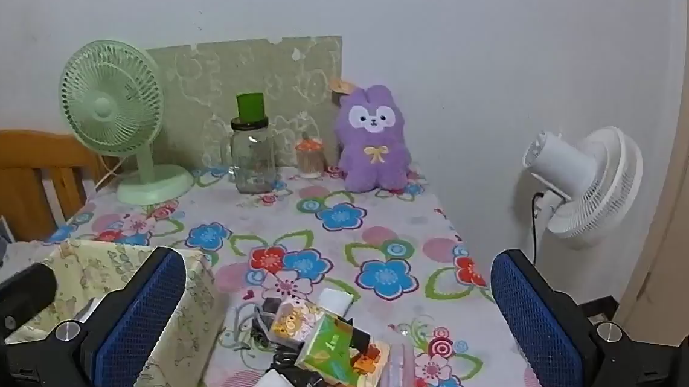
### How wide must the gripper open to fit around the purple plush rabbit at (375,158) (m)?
Approx. 0.121 metres.

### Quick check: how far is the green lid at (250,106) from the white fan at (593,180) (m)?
Approx. 0.706 metres.

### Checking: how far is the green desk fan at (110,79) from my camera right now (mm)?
Approx. 532 millimetres.

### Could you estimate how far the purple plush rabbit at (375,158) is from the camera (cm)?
Approx. 68.4 centimetres.

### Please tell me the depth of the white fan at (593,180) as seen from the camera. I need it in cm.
Approx. 64.4 centimetres.

